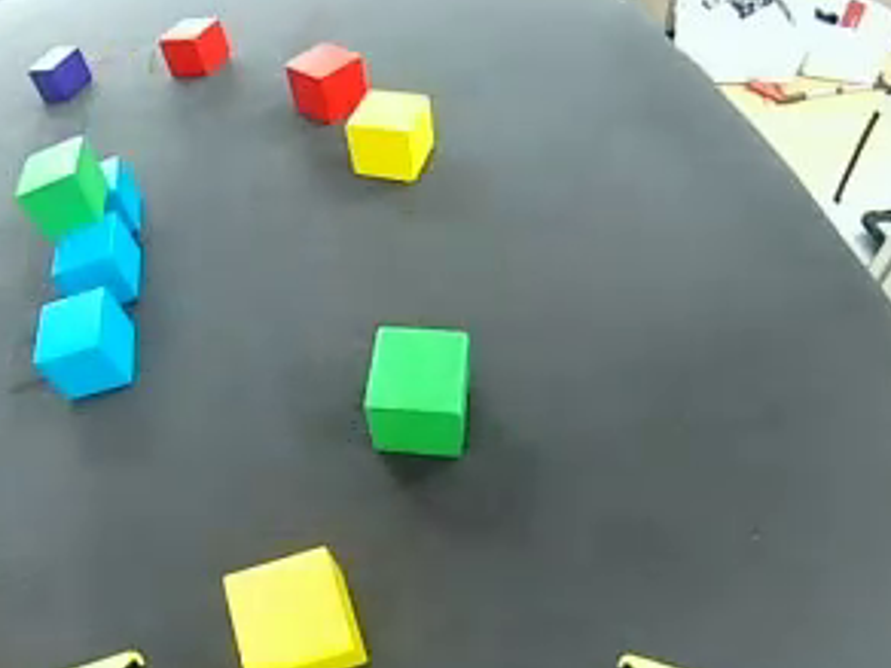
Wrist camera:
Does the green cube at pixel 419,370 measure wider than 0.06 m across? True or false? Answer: false
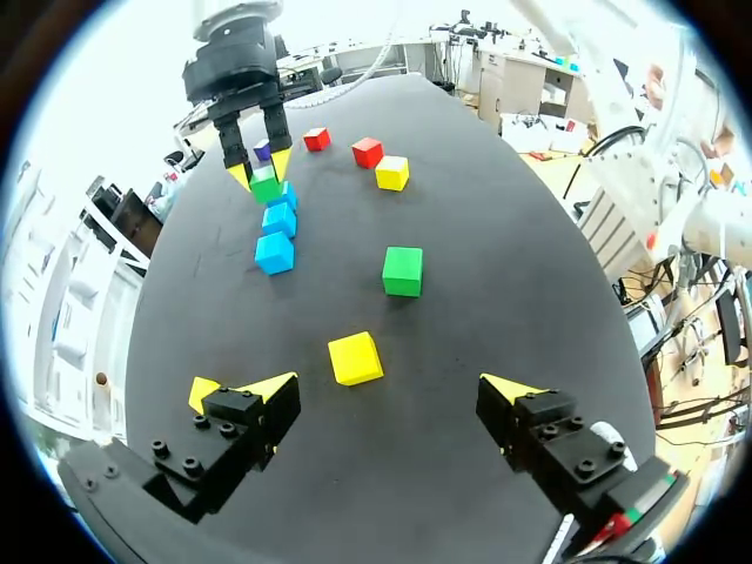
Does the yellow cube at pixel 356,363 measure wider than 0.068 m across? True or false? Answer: false
